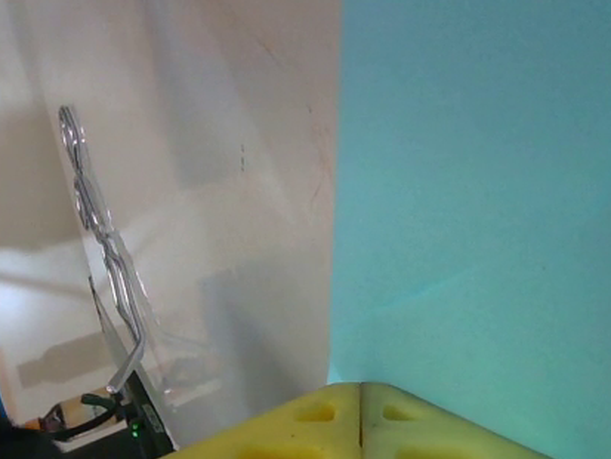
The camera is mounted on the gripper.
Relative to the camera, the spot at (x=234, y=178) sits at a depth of 0.147 m.
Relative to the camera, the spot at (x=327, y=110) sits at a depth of 0.095 m.
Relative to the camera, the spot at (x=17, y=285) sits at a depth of 0.688 m.
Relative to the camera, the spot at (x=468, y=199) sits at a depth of 0.069 m.
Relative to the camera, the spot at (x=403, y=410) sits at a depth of 0.082 m.
